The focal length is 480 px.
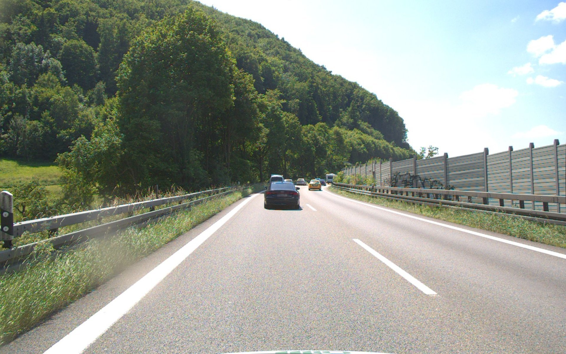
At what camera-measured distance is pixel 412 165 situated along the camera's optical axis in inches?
1415

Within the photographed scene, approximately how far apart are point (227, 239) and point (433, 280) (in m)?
6.04

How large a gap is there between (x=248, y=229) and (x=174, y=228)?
2.70 meters

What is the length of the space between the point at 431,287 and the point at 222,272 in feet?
10.7

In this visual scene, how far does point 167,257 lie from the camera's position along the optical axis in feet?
29.6

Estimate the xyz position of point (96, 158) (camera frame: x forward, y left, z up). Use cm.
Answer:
(3792, 1523, 120)

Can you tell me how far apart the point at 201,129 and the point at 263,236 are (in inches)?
1826

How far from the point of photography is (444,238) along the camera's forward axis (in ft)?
41.9

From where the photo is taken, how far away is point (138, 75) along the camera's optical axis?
41711 millimetres

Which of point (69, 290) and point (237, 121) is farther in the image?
point (237, 121)

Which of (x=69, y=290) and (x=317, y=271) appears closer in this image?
(x=69, y=290)

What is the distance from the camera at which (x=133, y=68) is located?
42.0m

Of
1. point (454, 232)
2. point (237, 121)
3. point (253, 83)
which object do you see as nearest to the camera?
point (454, 232)

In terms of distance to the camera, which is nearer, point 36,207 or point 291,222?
point 291,222

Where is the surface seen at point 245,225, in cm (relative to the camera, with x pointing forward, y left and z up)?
(1566, 139, -161)

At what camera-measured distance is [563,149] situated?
66.7ft

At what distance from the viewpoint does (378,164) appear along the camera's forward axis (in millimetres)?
44285

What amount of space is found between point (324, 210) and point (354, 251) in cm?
1322

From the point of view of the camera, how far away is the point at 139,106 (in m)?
41.5

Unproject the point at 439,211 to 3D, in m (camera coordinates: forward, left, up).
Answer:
(20.83, -6.65, -1.58)

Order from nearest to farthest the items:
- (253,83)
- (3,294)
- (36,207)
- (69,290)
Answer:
(3,294) → (69,290) → (36,207) → (253,83)

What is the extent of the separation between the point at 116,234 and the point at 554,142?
19454 mm

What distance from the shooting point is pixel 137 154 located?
41.1 metres
